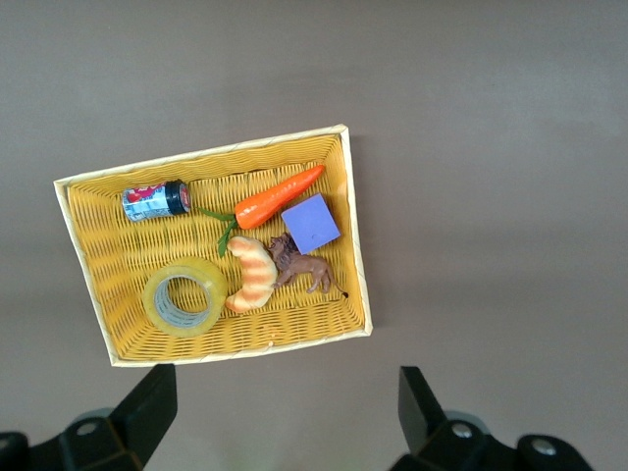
Operator: Would it be wrong to say the tape is in the right half of the picture?
Robot: Yes.
Operator: Is this statement false or true: the yellow basket located at (121, 250) is smaller than the tape in real life?
Robot: False.
Operator: On a centred gripper, which side is a bumper pad against the tape least needed, right or left?
Robot: Right.
Operator: If each had a box made to fit it snugly and you swapped their boxes, which would rattle around loosely, the tape or the yellow basket located at (121, 250)?
Robot: The tape.
